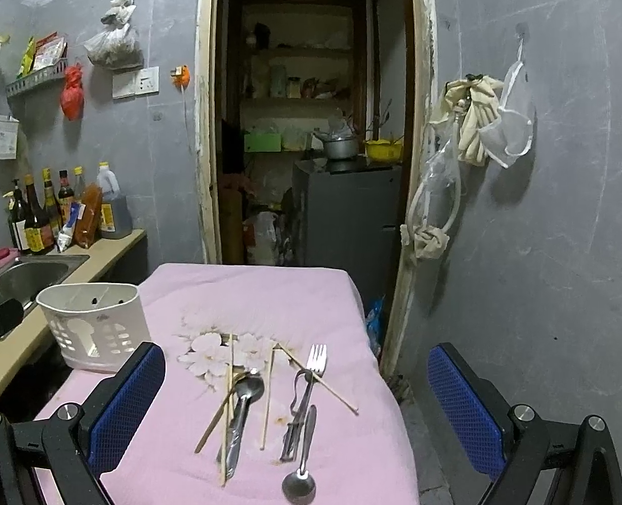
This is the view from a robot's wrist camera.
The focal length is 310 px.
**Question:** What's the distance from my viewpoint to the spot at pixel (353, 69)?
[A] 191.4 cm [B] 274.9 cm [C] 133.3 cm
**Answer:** [A] 191.4 cm

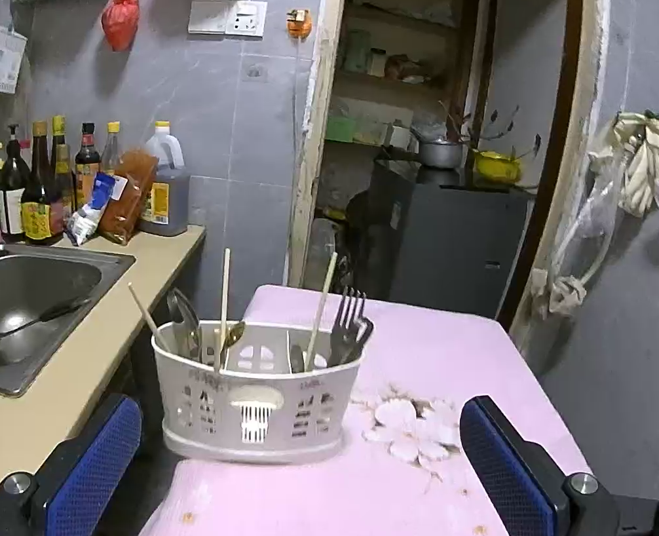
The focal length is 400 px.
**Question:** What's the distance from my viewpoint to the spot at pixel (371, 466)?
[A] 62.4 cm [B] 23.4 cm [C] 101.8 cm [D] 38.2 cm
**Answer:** [D] 38.2 cm

